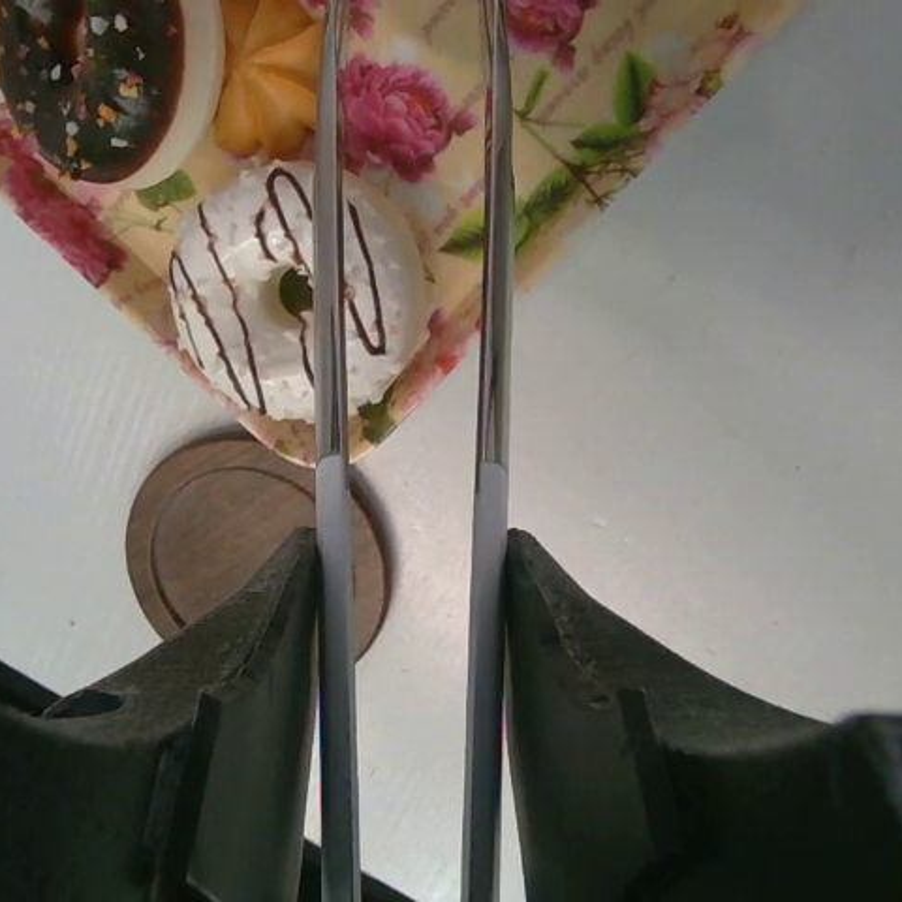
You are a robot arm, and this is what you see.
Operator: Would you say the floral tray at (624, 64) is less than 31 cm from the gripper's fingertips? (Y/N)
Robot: Y
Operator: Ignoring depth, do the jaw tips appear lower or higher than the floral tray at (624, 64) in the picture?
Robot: lower
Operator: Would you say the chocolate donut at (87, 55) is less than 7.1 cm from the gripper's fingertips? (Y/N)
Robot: N
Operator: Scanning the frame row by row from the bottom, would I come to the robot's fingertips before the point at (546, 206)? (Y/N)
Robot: Y
